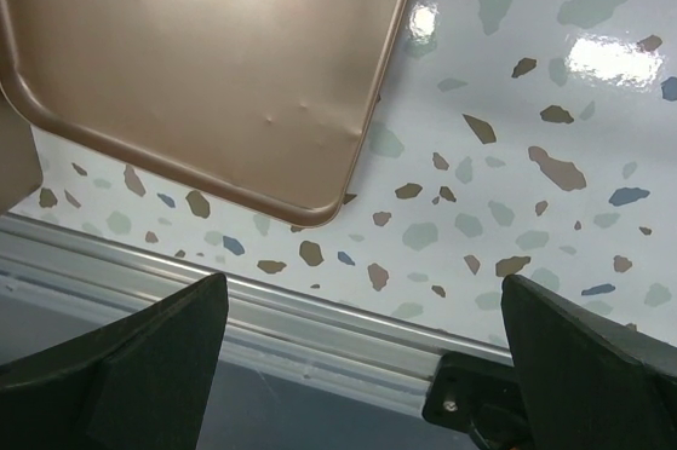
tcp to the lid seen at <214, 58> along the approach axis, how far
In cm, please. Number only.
11.6
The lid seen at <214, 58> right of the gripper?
No.
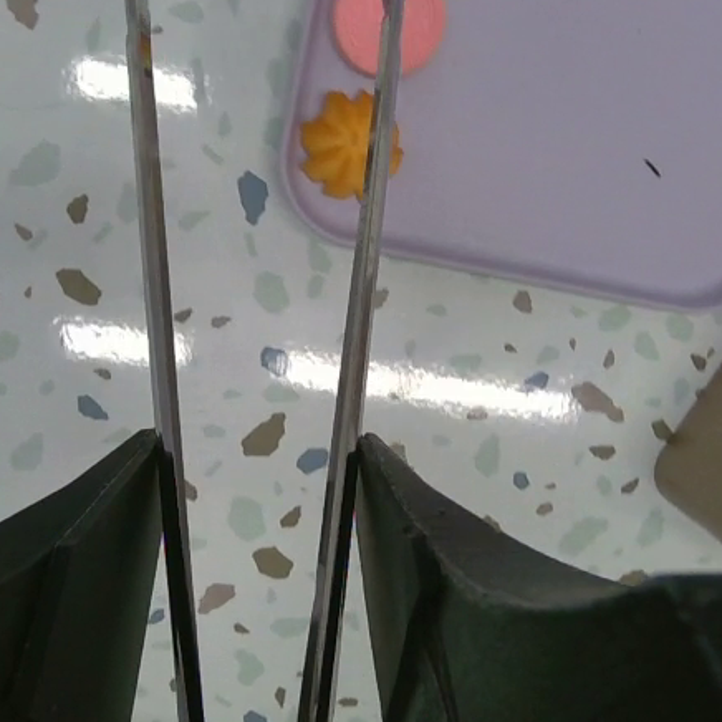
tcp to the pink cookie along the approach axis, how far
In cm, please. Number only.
18.3
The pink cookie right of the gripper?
Yes.
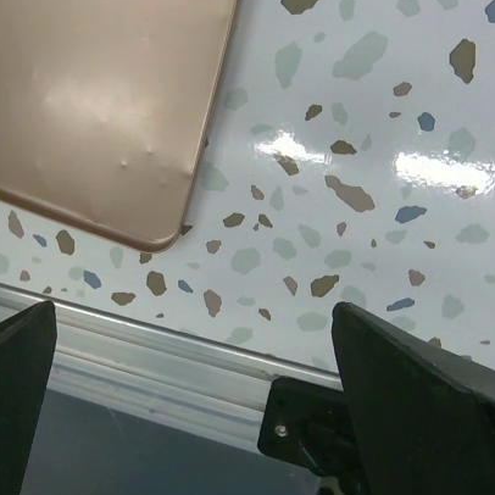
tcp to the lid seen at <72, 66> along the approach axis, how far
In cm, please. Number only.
18.0
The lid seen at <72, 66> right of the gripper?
No.
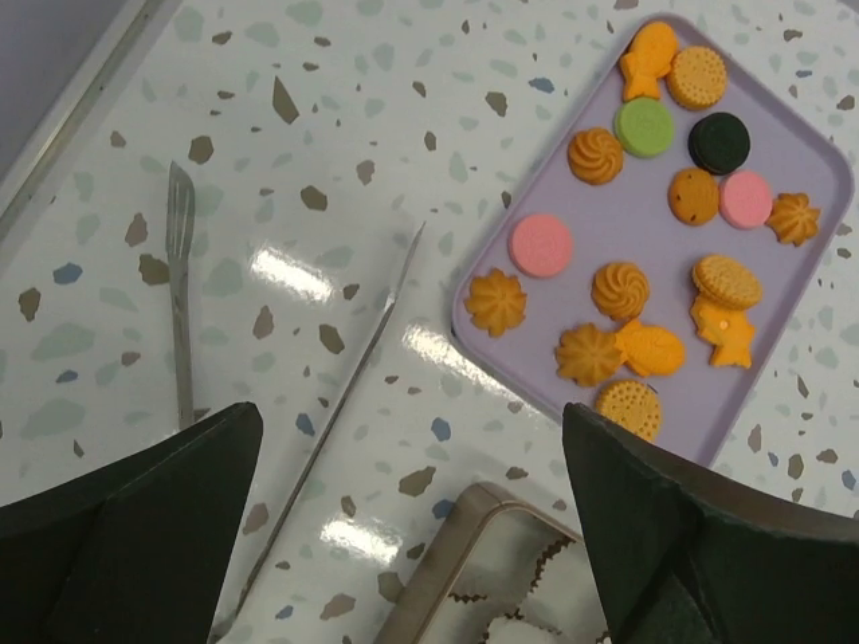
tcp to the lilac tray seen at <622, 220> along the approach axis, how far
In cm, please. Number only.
22.7
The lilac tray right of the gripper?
Yes.
